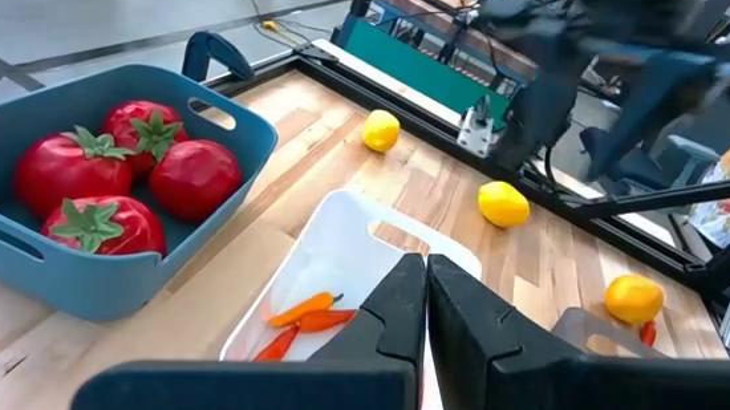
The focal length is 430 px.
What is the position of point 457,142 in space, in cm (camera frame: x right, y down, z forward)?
(14.6, -9.8, 66.9)

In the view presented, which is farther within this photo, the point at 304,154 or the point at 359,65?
the point at 359,65

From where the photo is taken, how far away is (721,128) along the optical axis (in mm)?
2175

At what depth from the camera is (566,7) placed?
0.267 m

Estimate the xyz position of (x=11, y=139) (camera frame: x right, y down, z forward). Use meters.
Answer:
(-0.233, -0.043, 0.294)

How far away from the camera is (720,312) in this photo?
60.3 cm

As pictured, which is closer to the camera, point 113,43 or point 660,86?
point 660,86

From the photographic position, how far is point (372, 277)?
0.380m

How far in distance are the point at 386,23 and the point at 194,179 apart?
1590 mm

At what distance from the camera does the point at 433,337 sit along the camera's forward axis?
0.089m

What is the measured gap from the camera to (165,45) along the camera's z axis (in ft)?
8.192

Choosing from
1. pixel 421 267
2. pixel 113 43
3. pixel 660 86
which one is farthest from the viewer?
pixel 113 43

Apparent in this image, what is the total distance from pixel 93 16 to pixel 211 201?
2.717 meters

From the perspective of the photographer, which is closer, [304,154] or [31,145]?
[31,145]

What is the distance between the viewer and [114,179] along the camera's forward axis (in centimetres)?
30.6

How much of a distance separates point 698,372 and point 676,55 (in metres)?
0.260

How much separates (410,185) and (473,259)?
8.86 inches

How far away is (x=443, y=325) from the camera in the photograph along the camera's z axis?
8.1 centimetres

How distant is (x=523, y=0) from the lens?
0.928ft

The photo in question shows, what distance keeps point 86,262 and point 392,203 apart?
333 mm

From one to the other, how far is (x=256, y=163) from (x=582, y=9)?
0.276 m

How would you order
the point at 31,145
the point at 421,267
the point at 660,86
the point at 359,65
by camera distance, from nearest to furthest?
the point at 421,267, the point at 660,86, the point at 31,145, the point at 359,65

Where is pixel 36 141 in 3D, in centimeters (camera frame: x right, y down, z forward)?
(-22.3, -4.3, 30.3)
